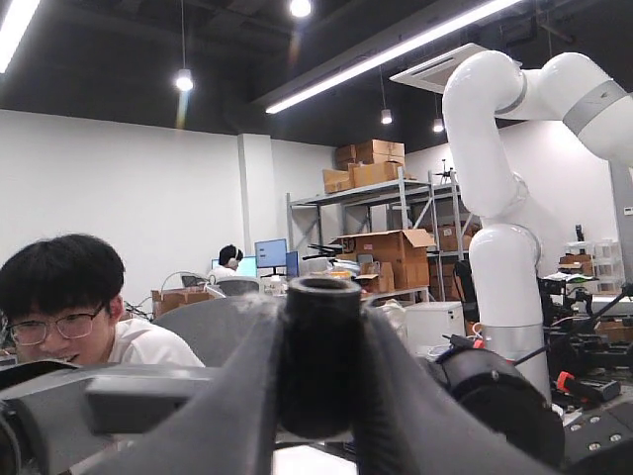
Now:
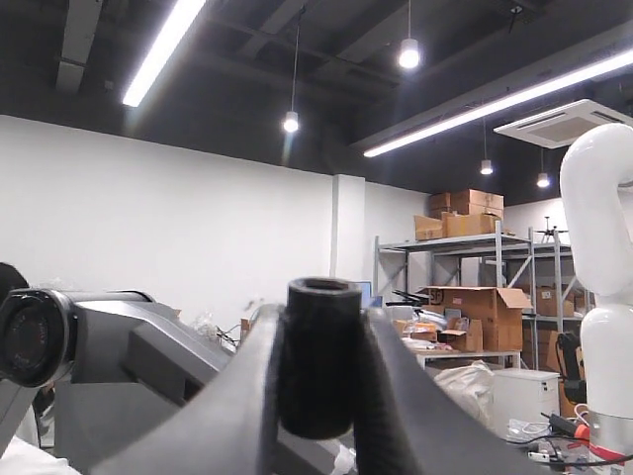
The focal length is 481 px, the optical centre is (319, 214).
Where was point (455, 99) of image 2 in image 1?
[351, 49]
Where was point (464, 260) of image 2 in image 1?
[372, 208]
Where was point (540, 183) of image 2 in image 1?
[436, 128]
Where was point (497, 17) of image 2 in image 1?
out of view
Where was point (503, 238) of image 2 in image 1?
[406, 184]
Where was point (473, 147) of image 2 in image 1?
[372, 98]
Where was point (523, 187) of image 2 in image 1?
[421, 133]
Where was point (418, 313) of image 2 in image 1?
[333, 262]
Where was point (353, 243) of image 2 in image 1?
[264, 203]
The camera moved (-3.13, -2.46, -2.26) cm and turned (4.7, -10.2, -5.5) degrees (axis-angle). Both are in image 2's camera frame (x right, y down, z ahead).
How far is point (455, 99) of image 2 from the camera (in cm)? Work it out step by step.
Same point in image 1: (351, 49)
Lens distortion: small
With the camera's turn undone = (351, 49) rotated by (-4.7, 10.2, 5.5) degrees = (451, 96)
Disparity in x = 451 - 455 = -4 px, too small to triangulate
Depth ≈ 394.2 cm
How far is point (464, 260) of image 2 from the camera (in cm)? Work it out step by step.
Same point in image 1: (372, 208)
Lens distortion: small
With the camera's turn undone = (372, 208) rotated by (-4.7, 10.2, 5.5) degrees = (460, 258)
Disparity in x = 460 - 464 = -4 px, too small to triangulate
Depth ≈ 524.6 cm
